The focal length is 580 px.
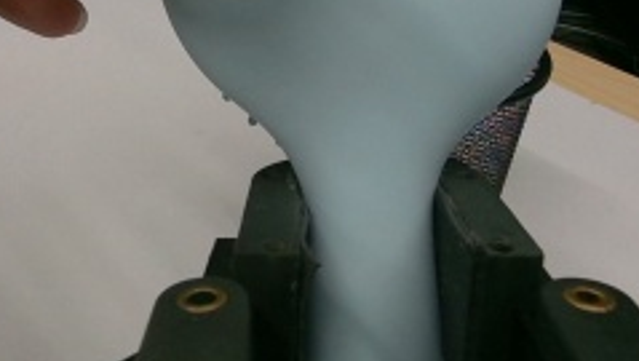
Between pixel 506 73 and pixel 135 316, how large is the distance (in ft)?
0.719

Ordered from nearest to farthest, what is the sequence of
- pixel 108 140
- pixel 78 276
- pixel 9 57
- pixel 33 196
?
pixel 78 276 < pixel 33 196 < pixel 108 140 < pixel 9 57

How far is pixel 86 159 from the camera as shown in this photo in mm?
341

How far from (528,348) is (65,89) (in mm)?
387

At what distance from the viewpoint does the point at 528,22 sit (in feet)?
0.297

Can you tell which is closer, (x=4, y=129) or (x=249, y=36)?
(x=249, y=36)

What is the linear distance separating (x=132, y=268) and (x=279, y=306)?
22.7 cm

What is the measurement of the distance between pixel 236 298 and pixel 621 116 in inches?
15.48

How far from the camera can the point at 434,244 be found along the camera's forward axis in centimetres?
9.3

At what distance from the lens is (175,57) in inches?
16.91

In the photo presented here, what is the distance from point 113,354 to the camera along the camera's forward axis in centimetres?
24.8

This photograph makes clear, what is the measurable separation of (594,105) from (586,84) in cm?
6.7

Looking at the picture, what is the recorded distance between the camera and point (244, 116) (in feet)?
1.243

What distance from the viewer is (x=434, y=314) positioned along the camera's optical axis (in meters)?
0.090

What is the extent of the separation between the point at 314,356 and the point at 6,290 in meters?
0.234

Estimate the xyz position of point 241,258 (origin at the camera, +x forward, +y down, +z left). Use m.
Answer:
(0.074, 0.010, 0.010)

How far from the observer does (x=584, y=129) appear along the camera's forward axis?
1.254 ft

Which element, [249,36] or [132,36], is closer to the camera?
[249,36]

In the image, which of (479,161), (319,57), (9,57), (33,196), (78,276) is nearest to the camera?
(319,57)

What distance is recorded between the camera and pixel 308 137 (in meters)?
0.090

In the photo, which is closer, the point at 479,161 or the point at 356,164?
the point at 356,164

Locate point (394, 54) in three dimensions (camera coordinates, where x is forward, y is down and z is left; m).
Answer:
(0.085, -0.018, -0.011)

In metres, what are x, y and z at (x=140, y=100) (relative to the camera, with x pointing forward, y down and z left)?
(0.388, -0.054, 0.120)
